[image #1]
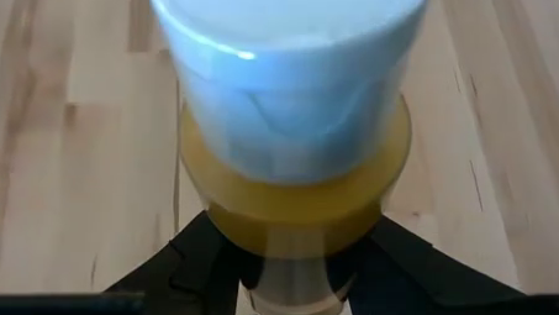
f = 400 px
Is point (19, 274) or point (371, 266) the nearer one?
The nearer one is point (371, 266).
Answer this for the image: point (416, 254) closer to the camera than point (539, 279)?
yep
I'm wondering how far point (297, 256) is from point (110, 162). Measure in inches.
Roughly 9.6 in in a straight line.
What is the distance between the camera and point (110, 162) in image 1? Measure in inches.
Around 11.0 in.
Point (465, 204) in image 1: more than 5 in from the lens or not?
yep
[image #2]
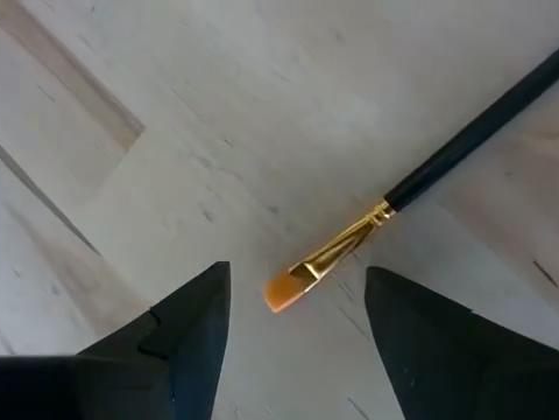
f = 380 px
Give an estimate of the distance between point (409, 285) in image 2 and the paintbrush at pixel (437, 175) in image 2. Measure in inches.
1.0 in or so.
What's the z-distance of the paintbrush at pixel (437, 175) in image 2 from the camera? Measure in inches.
Estimated at 3.2 in.
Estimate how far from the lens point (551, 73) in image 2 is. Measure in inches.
Depth: 3.0 in.
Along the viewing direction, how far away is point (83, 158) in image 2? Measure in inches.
Its depth is about 3.7 in.
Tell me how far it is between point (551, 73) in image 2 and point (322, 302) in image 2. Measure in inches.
Around 2.6 in.
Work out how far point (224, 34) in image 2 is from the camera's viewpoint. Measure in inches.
About 3.3 in.
